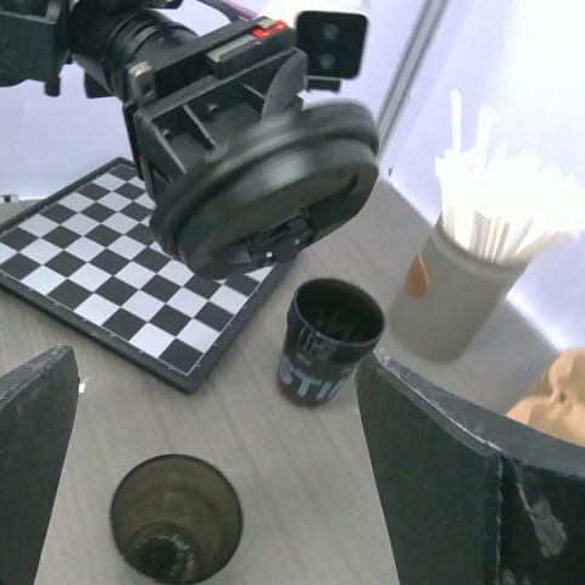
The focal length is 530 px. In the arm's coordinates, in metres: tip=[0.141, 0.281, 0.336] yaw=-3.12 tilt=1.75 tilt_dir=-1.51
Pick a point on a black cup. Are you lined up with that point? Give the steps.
Black cup: pixel (334, 316)
Where the gripper would land, going straight down: below the picture
Gap right in the picture: about 0.167 m
Gap up in the picture: about 0.301 m
Picture right, in the arm's axes = (cos(yaw), sin(yaw)) = (cos(-3.12), sin(-3.12)) = (-1.000, -0.022)
Picture up, in the arm's axes = (-sin(yaw), cos(yaw)) = (0.022, -1.000)
Move = gap right * picture right + gap up * picture up = 0.167 * (-1.000, -0.022) + 0.301 * (0.022, -1.000) = (-0.160, -0.305) m
Goal = tip + move = (0.141, 0.281) + (-0.160, -0.305) = (-0.019, -0.024) m
Distance to move = sqrt((-0.160)^2 + (-0.305)^2) = 0.344 m
Lined up (within 0.02 m)? 0.344 >= 0.02, so no
